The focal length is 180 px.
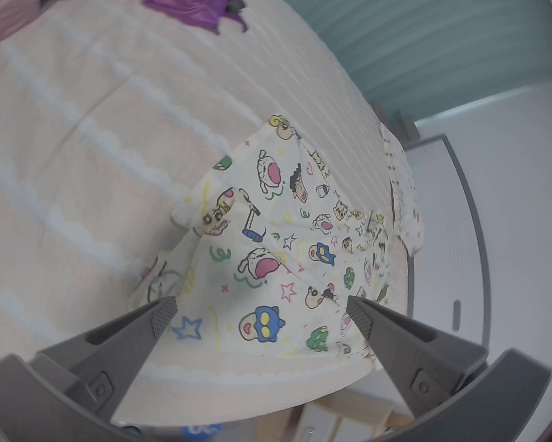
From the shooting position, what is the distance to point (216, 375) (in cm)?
14.1

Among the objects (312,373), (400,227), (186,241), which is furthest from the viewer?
(400,227)

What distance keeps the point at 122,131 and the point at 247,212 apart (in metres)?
0.145

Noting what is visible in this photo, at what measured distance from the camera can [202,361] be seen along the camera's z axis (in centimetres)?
13.5

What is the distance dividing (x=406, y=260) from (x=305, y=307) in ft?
3.072

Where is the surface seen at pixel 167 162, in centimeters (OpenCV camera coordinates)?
(-10.2, -5.5, 14.7)

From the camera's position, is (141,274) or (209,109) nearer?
(141,274)

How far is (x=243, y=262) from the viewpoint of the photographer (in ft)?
0.562

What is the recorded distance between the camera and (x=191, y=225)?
0.149 meters

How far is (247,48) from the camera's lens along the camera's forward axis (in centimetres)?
25.7

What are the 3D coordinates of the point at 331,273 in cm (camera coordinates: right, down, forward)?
(9.6, 9.0, 29.9)

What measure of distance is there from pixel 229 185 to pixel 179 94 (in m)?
0.125

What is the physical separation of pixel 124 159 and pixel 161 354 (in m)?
0.171

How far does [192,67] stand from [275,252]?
26.1cm

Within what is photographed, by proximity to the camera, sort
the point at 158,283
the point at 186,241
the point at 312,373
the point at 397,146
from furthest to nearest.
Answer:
the point at 397,146
the point at 312,373
the point at 186,241
the point at 158,283

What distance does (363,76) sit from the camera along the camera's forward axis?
1083mm

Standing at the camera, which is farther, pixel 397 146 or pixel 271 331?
pixel 397 146

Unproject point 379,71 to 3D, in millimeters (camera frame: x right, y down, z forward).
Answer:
(821, -1117, 1012)

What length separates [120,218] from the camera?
113mm

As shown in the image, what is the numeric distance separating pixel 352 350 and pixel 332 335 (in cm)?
10.7

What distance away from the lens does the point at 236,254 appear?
167 mm

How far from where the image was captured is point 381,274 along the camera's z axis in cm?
44.9

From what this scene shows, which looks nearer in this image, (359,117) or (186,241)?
(186,241)
